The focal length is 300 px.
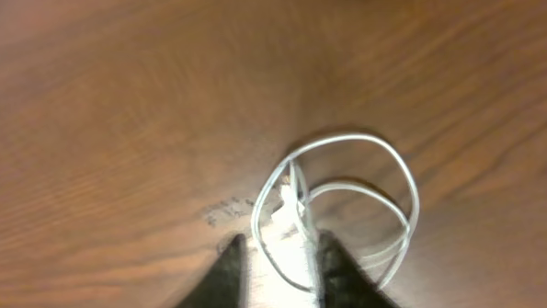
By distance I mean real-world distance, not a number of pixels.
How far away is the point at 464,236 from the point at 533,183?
0.197 feet

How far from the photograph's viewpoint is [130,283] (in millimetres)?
285

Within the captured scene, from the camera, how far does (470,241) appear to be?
0.226 meters

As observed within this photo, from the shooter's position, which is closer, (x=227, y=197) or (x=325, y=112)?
(x=325, y=112)

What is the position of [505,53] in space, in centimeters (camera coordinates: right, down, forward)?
(15.3, -6.6, 19.5)

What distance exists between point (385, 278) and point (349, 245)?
41mm

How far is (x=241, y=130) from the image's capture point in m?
0.234

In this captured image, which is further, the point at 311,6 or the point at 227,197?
the point at 227,197

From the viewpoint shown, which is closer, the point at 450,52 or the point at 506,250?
the point at 450,52

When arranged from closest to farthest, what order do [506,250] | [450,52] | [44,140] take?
[450,52], [506,250], [44,140]

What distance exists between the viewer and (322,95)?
21.9cm

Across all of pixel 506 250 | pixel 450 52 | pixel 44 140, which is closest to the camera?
pixel 450 52

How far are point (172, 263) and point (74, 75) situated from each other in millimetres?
182

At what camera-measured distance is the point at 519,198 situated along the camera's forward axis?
213 mm

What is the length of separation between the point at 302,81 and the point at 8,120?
0.861 ft

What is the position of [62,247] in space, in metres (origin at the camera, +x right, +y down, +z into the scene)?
(-0.204, 0.091, 0.288)

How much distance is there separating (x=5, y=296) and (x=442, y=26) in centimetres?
47.5

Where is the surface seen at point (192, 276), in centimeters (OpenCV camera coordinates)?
(-7.4, 11.2, 27.2)

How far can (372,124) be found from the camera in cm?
21.8

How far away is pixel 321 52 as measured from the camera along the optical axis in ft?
0.696

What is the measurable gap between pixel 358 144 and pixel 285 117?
5.8 centimetres

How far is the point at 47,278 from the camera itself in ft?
0.986

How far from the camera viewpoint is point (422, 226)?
0.752 feet
